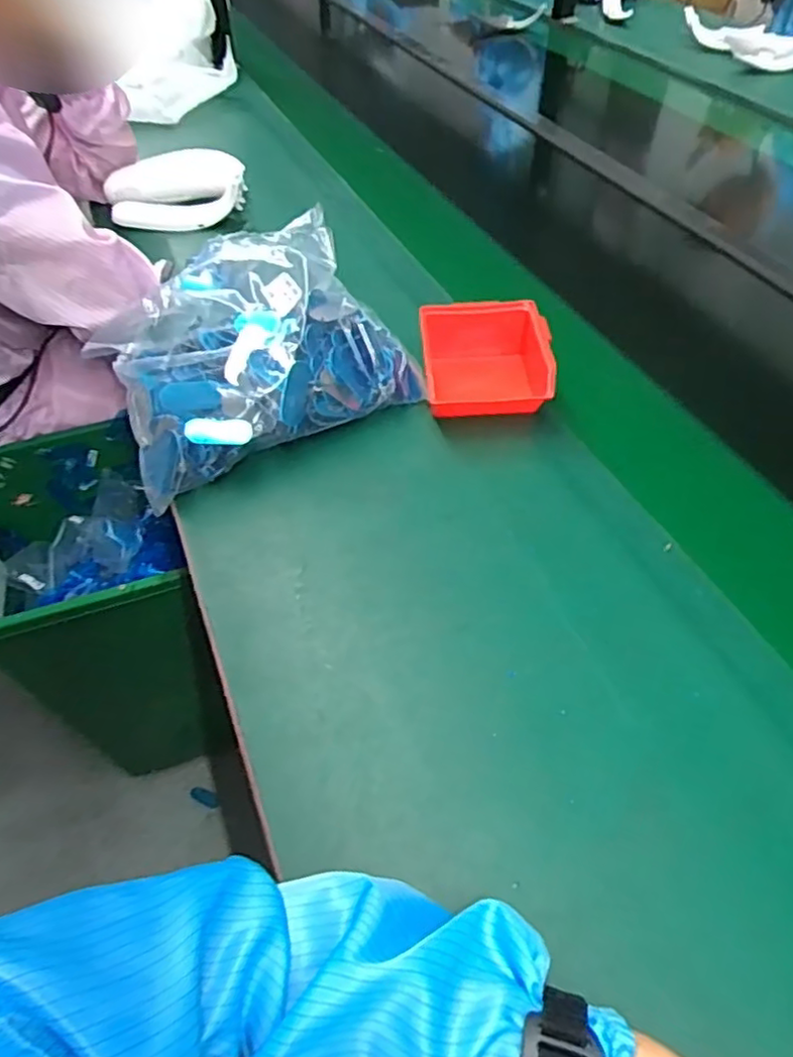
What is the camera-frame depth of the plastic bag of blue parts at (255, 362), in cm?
65.0
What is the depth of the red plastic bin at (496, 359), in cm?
66.7
